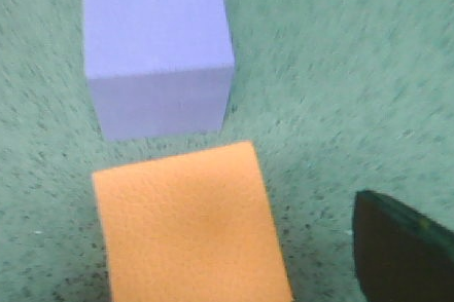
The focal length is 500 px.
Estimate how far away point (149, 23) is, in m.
0.21
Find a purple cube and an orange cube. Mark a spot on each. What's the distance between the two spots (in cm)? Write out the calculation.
Purple cube: pixel (158, 43), depth ≈ 20.5 cm
Orange cube: pixel (199, 272), depth ≈ 16.2 cm
Difference in the image plane ≈ 8.1 cm
Depth difference = 20.5 − 16.2 = 4.3 cm
Straight-line distance = √(difference in the image plane² + depth difference²) = √(8.1² + 4.3²) = 9.2 cm
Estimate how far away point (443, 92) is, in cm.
26.2
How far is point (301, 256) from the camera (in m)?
0.23
